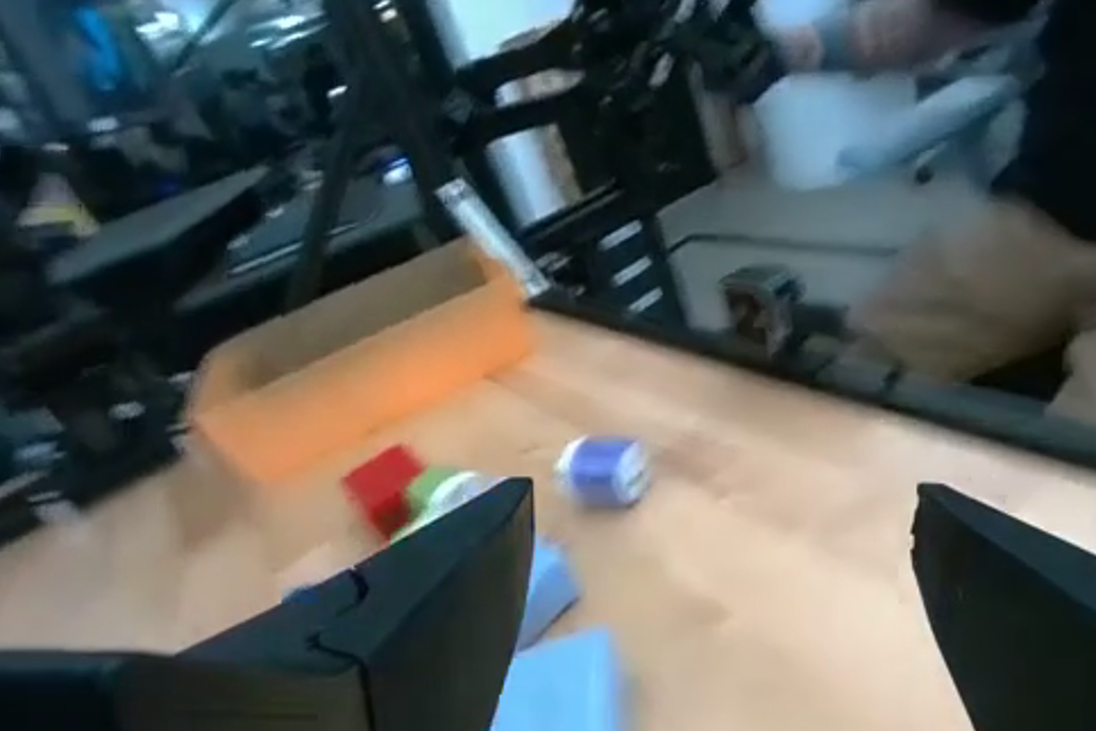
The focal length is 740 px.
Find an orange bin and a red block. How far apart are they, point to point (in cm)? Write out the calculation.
Orange bin: at (364, 357), depth ≈ 53.1 cm
Red block: at (375, 482), depth ≈ 42.3 cm
Gap in the image plane ≈ 9.0 cm
Depth gap = 53.1 − 42.3 = 10.8 cm
Total distance = √(gap in the image plane² + depth gap²) = √(9.0² + 10.8²) = 14.1 cm
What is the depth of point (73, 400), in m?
0.597
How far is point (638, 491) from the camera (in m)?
0.376
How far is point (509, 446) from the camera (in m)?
0.469
